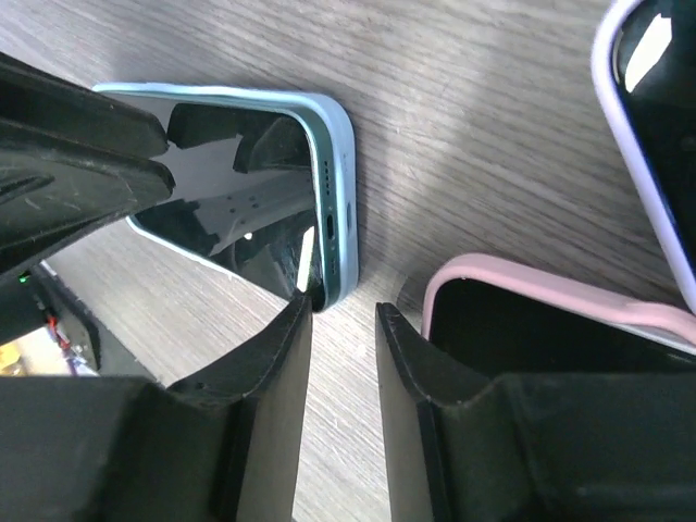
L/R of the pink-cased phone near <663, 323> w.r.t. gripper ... Right.
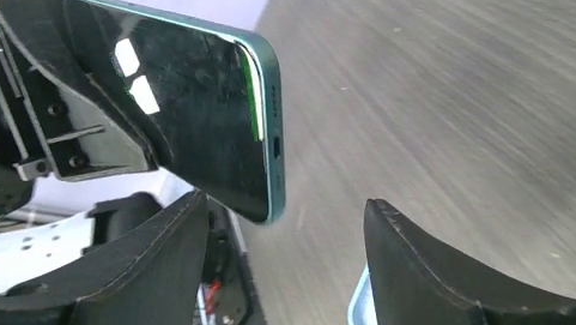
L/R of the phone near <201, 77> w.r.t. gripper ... Left.
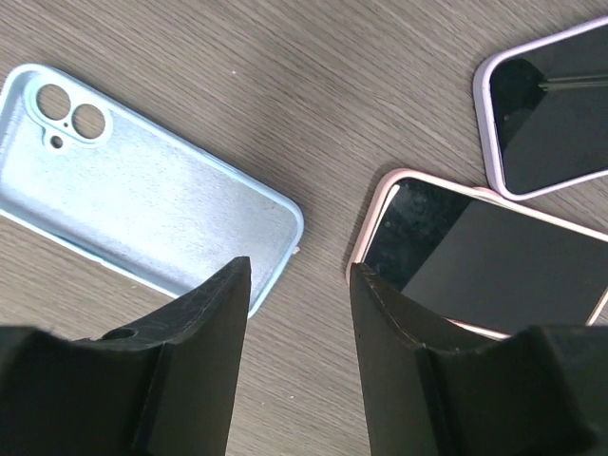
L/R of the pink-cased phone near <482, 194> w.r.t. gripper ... Right.
